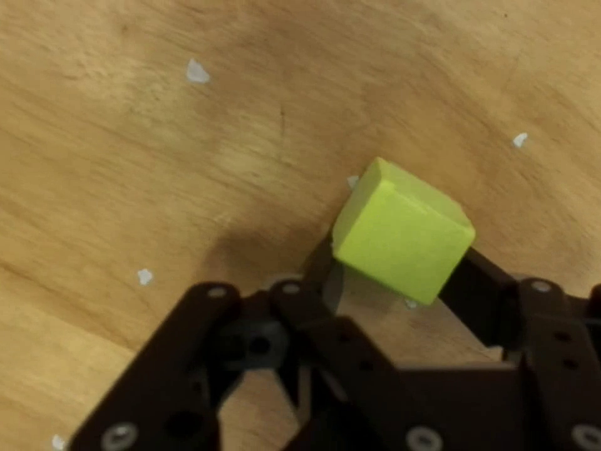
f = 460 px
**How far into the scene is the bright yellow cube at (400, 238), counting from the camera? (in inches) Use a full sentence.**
The depth of the bright yellow cube at (400, 238) is 5.4in.

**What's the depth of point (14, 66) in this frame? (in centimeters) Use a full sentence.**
The estimated depth of point (14, 66) from the camera is 15.4cm.

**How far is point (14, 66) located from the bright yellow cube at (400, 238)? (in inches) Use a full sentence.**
distance from point (14, 66) to the bright yellow cube at (400, 238) is roughly 5.4in

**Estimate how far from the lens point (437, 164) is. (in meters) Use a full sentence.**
In camera coordinates, point (437, 164) has a depth of 0.161m.

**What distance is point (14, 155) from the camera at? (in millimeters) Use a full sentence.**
Point (14, 155) sits 159mm from the camera.

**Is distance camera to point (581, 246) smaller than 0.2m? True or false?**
true

